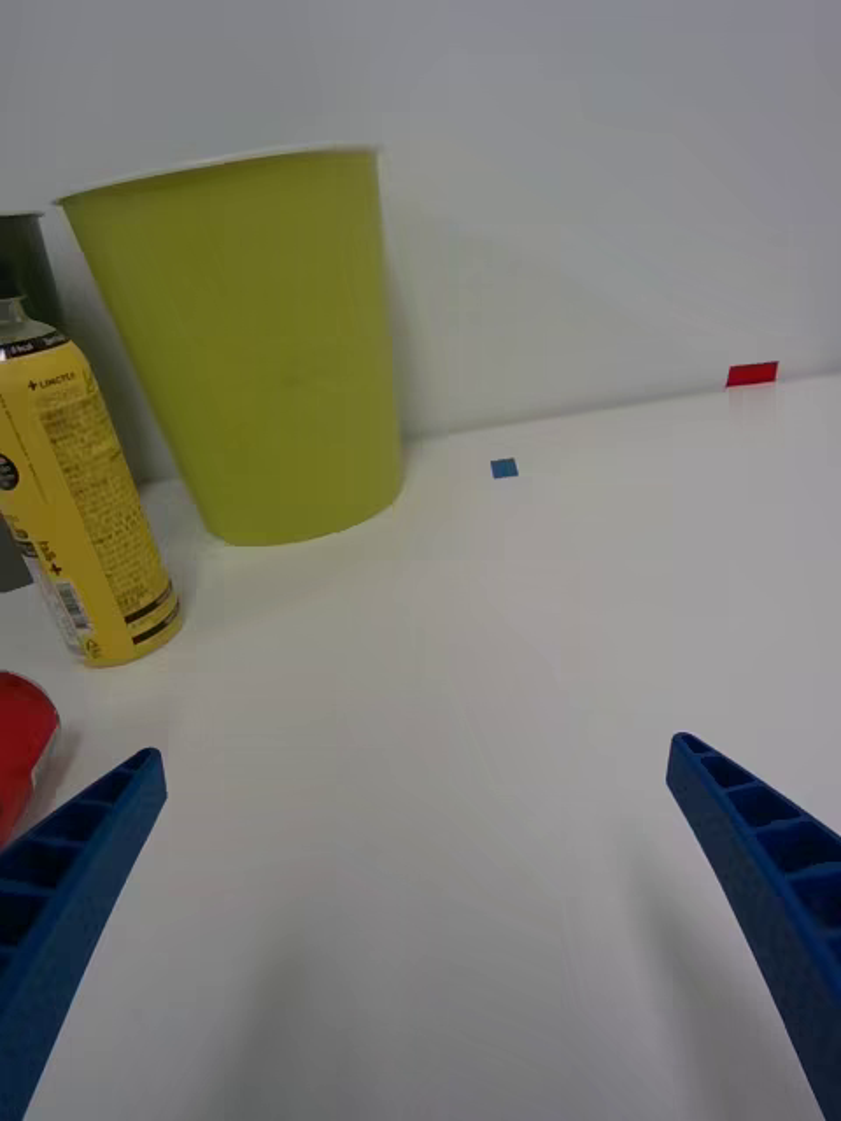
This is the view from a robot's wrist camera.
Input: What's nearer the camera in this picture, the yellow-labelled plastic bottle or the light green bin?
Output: The yellow-labelled plastic bottle.
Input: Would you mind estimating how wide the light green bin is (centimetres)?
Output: 16.3 centimeters.
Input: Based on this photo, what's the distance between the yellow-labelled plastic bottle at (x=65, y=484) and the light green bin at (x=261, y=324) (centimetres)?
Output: 14.6 centimeters.
